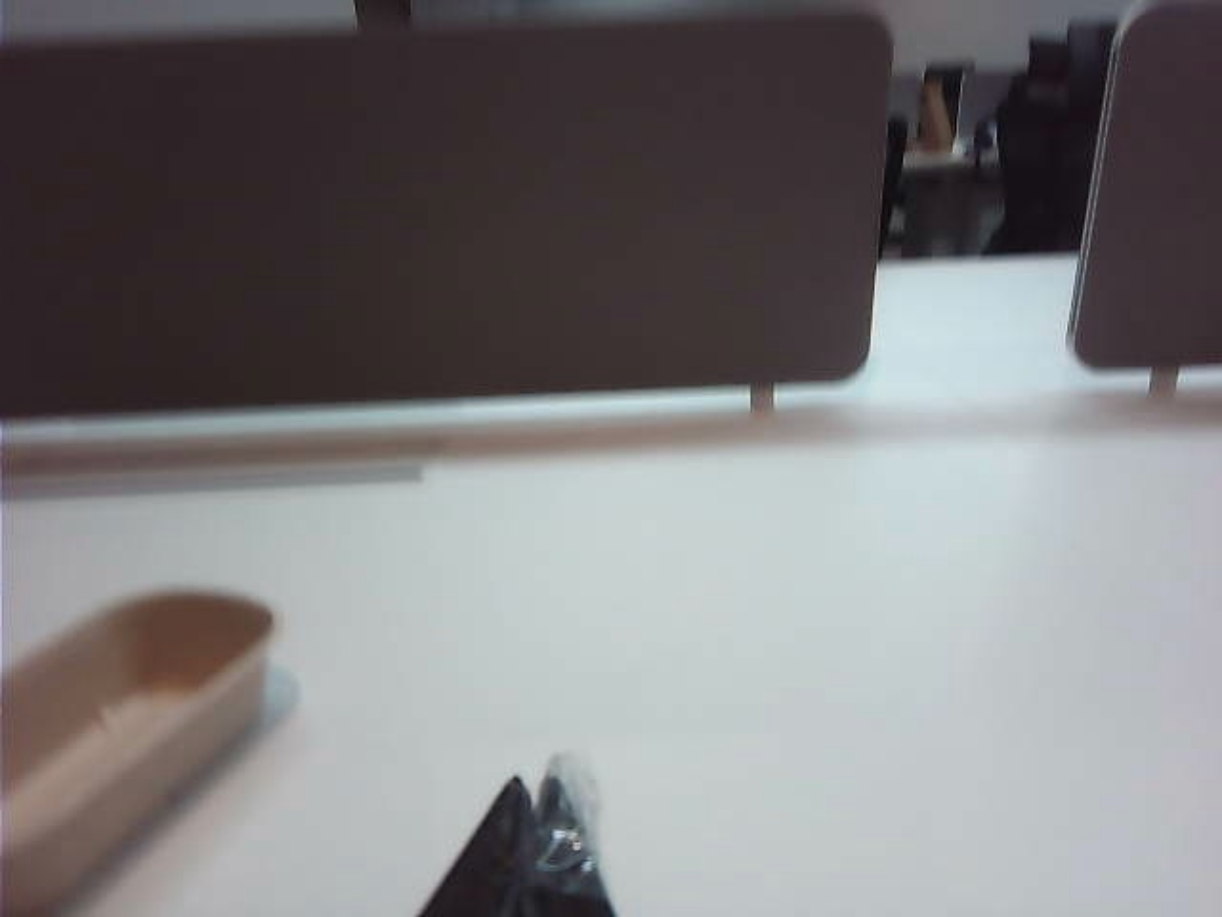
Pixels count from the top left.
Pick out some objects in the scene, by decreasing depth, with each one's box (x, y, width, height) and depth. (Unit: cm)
- dark brown divider panel: [0, 13, 890, 403]; 75.8 cm
- beige oval tray: [0, 592, 273, 321]; 44.6 cm

